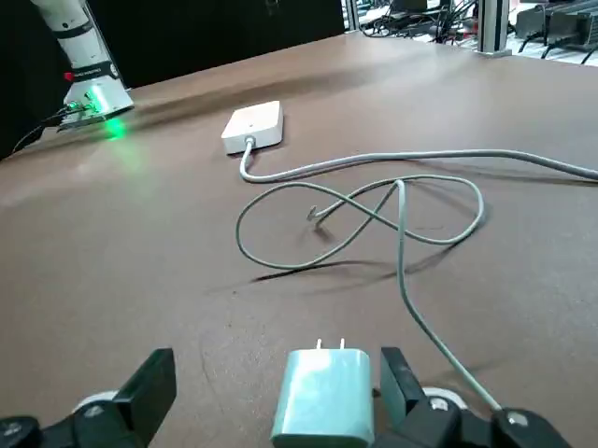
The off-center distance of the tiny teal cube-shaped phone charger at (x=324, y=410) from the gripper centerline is 1.9 centimetres right.
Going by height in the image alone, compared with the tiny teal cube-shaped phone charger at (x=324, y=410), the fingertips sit higher.
